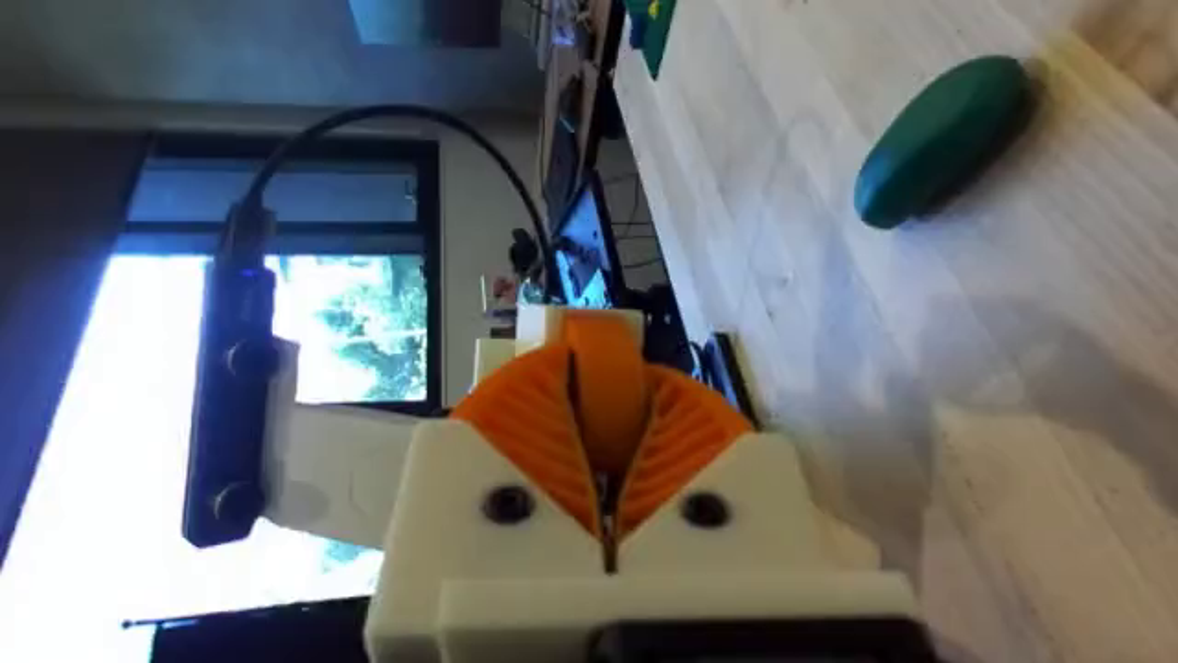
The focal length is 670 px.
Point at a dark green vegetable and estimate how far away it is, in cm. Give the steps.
Position in the image: (939, 137)
Opposite edges: (863, 221), (1020, 63)
Span in the image = √((1020 - 863)² + (221 - 63)²) = 223 px
Real span ≈ 8.3 cm
Depth = focal length × real span / span in the image = 670 × 8.3 / 223 = 24.9 cm
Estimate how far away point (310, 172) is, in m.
2.813
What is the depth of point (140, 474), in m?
2.047
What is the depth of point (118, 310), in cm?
225.4
